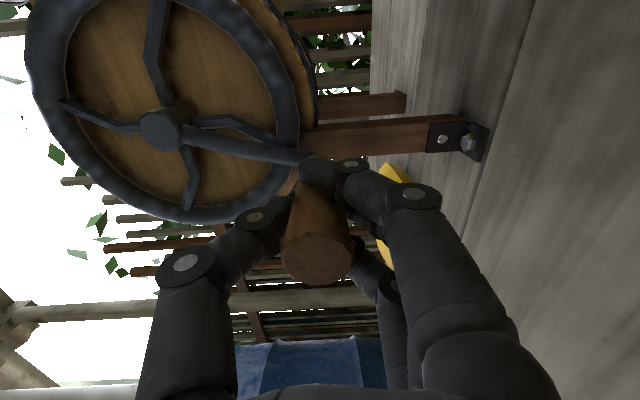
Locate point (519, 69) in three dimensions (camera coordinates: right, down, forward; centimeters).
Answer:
(11.4, -7.4, 13.5)

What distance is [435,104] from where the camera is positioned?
0.236 m

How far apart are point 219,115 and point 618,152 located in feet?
0.700

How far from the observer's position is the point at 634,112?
3.41 inches

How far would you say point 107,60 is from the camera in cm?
16.9

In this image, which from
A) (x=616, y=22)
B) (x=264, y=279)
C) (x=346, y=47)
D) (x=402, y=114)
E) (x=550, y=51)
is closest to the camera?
(x=616, y=22)

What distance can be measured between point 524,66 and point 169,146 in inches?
8.84

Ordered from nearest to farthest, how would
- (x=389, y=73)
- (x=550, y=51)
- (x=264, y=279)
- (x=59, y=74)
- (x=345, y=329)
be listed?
(x=550, y=51)
(x=59, y=74)
(x=389, y=73)
(x=264, y=279)
(x=345, y=329)

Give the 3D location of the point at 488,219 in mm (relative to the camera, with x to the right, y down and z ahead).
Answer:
(121, 14, 170)

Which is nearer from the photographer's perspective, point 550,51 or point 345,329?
point 550,51

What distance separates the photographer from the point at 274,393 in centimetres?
3.7

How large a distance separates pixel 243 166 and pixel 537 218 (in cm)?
21.0

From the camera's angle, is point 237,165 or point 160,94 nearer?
point 160,94

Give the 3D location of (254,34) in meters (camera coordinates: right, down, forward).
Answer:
(-0.040, -0.102, 0.145)

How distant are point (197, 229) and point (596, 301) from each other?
100.6 centimetres

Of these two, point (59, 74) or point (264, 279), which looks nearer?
point (59, 74)

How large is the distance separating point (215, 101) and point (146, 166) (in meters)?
0.092

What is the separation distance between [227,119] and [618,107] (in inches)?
7.97

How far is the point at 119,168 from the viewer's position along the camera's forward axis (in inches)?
8.35

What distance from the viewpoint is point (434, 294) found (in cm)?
4.7

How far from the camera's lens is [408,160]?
32.6 cm

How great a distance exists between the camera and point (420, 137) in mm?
192

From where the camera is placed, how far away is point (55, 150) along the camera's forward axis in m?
1.500
